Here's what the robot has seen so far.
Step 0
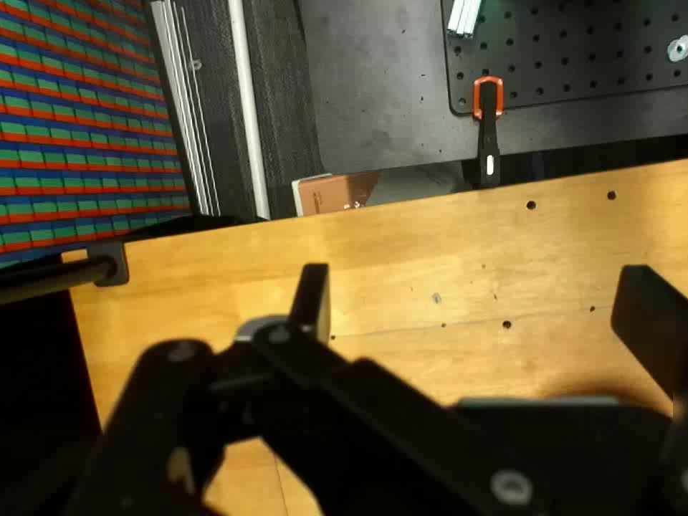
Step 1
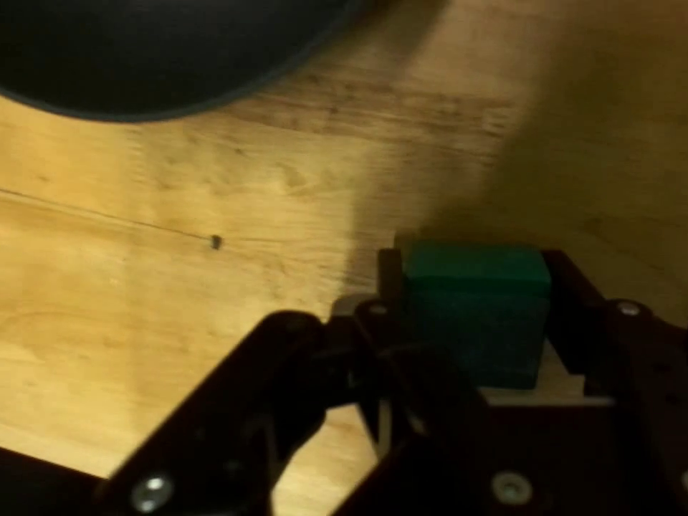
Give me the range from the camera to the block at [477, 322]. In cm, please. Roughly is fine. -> 15 cm
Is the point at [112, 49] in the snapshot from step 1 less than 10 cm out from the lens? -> no
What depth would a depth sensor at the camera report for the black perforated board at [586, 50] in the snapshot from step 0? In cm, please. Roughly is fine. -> 53 cm
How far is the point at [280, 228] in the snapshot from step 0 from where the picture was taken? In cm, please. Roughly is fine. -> 62 cm
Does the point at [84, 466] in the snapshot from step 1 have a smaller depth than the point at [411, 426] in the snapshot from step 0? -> no
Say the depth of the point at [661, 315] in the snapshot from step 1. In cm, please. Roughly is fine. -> 18 cm
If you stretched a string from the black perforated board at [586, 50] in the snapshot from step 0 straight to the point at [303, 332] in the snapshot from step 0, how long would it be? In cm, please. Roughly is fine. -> 54 cm
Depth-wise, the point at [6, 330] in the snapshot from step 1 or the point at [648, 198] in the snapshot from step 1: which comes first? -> the point at [648, 198] in the snapshot from step 1
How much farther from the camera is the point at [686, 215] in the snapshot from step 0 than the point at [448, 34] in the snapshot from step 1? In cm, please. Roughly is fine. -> 34 cm
